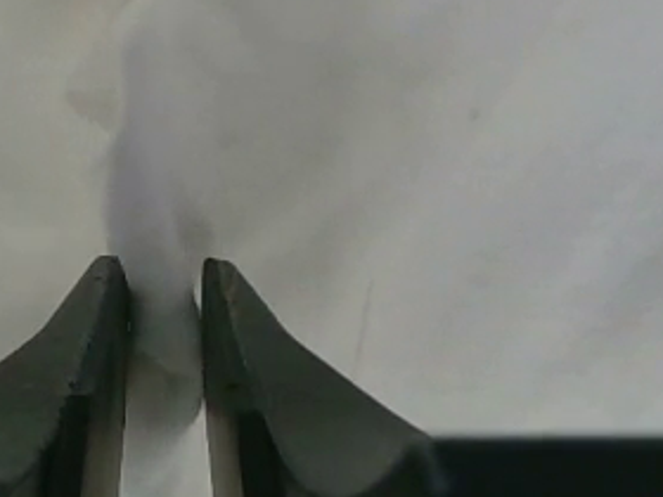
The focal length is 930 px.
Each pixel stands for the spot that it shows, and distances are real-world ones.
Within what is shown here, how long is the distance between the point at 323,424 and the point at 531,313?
0.103 meters

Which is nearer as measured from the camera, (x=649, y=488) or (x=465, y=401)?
(x=649, y=488)

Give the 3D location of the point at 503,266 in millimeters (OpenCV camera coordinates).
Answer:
(30, 3, 177)

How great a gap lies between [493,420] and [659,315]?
3.6cm

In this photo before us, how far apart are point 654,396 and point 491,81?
0.070m

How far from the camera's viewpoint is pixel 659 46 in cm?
16.3

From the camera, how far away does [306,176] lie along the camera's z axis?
160mm

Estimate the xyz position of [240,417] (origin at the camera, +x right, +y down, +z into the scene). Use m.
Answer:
(-0.009, 0.016, 0.088)

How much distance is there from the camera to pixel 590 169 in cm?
17.1

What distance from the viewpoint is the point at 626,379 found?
188mm

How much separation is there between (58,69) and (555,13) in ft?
0.274

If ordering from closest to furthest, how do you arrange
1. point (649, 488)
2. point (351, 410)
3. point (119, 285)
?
point (649, 488) → point (351, 410) → point (119, 285)

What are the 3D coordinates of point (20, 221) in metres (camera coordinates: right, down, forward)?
(-0.053, -0.004, 0.154)

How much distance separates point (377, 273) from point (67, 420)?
96 mm

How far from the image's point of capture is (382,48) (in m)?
0.151

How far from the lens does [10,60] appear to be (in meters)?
0.141

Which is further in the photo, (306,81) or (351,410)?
(306,81)

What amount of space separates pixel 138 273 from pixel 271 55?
45 millimetres

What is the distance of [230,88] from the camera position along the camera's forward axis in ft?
0.485

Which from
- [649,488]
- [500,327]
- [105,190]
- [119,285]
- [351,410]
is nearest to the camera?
[649,488]

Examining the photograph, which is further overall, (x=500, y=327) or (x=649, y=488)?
(x=500, y=327)

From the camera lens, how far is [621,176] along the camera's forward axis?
0.172m

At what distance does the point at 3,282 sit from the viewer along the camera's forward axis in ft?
0.516
